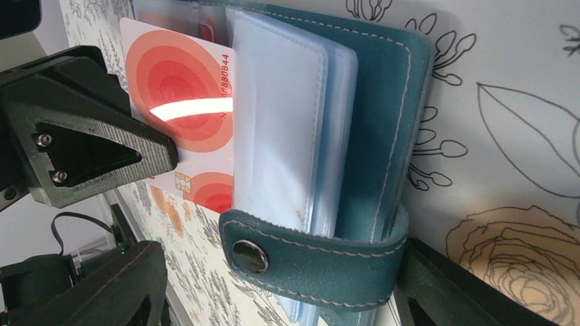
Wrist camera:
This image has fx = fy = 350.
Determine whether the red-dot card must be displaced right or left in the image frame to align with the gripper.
right
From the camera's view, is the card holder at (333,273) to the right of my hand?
yes
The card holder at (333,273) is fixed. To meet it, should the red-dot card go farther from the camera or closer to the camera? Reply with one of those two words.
closer
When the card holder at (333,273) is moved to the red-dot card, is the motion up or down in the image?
up
